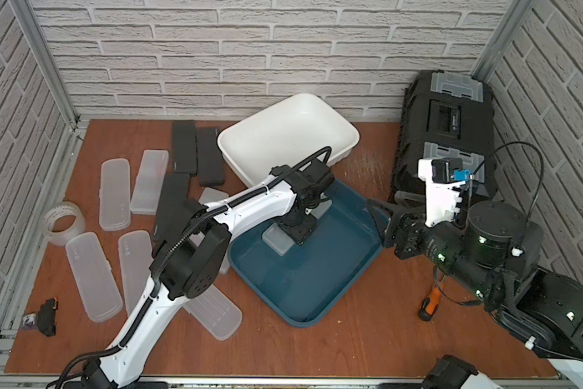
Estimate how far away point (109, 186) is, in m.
1.07
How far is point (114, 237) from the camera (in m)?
0.97
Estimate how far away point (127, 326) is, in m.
0.64
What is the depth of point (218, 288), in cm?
87.9
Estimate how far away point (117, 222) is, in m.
0.99
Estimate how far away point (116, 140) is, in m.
1.19
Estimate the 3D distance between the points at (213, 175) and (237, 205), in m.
0.47
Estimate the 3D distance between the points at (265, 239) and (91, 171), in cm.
51.4
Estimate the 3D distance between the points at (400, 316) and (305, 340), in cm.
21.7
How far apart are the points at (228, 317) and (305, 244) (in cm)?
22.8
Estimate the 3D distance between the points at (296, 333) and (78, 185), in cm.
67.4
